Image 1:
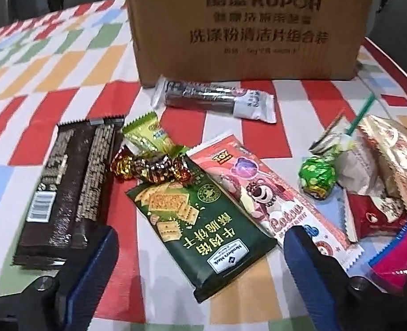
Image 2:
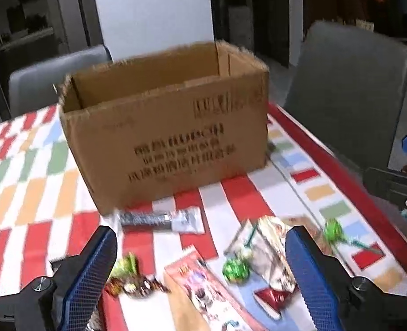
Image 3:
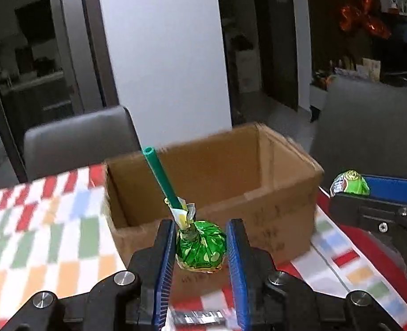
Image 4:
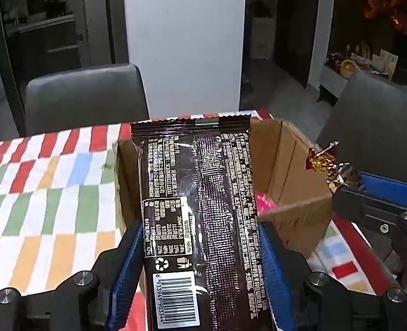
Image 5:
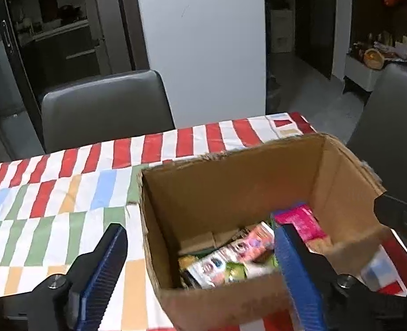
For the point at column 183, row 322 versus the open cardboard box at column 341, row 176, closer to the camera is the point at column 183, row 322.
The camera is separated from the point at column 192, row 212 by 0.341 m.
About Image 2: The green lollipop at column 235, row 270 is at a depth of 0.239 m.
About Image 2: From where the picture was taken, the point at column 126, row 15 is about 1.197 m away.
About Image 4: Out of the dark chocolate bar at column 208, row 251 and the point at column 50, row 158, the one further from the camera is the point at column 50, row 158.
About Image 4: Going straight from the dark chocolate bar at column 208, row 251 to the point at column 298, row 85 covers 3.024 m.
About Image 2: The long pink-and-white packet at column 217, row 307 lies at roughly 0.221 m from the camera.
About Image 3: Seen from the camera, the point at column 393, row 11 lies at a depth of 2.030 m.
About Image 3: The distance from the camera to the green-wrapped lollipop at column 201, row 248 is 0.117 m.
